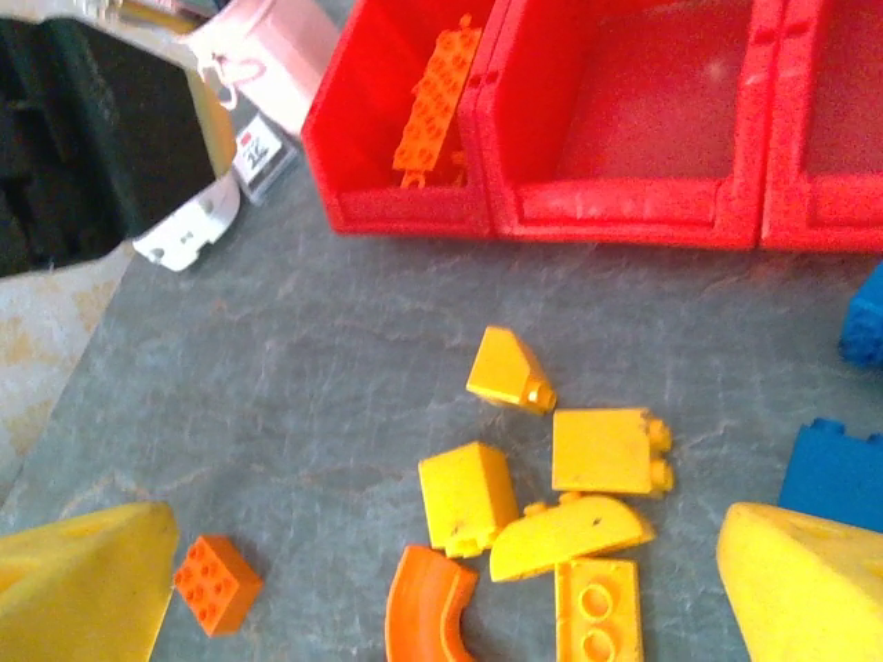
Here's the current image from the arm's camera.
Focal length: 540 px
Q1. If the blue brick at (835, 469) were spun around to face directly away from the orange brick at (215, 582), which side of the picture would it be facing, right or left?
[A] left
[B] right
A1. B

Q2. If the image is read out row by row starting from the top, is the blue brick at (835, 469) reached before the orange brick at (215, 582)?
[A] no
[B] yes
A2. B

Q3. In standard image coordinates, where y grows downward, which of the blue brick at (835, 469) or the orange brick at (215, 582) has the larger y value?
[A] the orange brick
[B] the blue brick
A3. A

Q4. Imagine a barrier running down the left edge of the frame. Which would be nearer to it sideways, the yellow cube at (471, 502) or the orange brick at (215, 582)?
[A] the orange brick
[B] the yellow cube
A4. A

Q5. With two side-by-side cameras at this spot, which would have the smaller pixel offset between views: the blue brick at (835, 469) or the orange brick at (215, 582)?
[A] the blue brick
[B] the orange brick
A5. B

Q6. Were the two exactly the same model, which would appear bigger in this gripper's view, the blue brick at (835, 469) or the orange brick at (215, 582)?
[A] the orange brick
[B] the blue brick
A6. B

